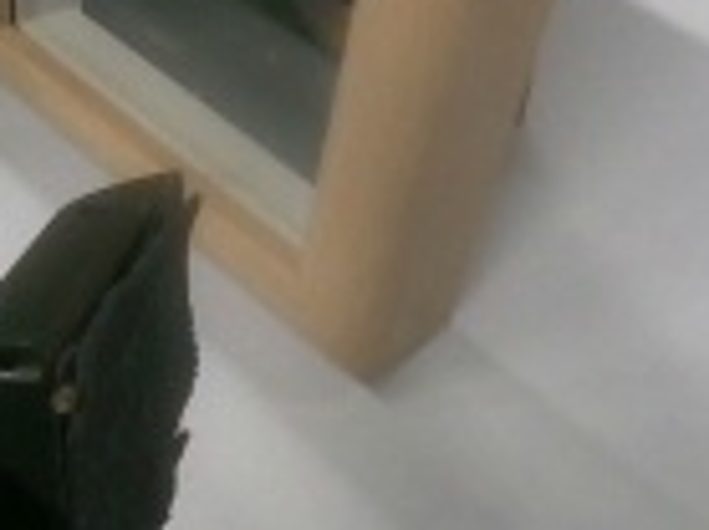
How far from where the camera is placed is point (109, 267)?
0.279 feet

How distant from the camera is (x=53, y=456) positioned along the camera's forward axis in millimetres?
73

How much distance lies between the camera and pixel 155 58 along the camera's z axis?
0.21 meters

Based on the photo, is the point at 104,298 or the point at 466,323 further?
the point at 466,323

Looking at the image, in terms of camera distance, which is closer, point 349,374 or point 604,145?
point 349,374

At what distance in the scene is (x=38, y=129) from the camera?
0.24 meters

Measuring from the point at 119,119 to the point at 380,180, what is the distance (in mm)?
64

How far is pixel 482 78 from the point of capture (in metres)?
0.16

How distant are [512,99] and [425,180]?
0.02m

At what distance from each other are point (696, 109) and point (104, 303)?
17.6 centimetres

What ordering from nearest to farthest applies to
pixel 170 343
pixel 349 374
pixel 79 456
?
pixel 79 456 < pixel 170 343 < pixel 349 374

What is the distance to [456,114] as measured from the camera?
0.532 ft

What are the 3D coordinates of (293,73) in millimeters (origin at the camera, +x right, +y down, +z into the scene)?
(-10, -32, 186)

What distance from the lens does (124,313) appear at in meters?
0.08

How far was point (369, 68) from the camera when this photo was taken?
0.16m

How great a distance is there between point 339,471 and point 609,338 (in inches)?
2.14

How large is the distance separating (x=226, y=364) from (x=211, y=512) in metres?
0.03

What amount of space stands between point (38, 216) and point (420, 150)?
99 millimetres

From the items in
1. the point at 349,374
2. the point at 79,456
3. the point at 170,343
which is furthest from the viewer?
the point at 349,374

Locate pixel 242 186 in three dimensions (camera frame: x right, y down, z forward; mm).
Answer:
(-20, -14, 194)

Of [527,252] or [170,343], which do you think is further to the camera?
[527,252]

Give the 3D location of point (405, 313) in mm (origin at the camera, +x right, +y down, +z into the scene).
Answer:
(9, 8, 190)

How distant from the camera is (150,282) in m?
0.09
